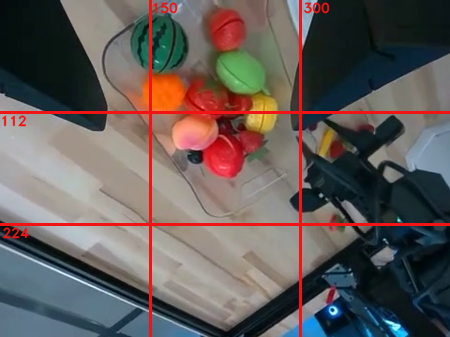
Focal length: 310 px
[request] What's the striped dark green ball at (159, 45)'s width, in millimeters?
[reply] 59 millimeters
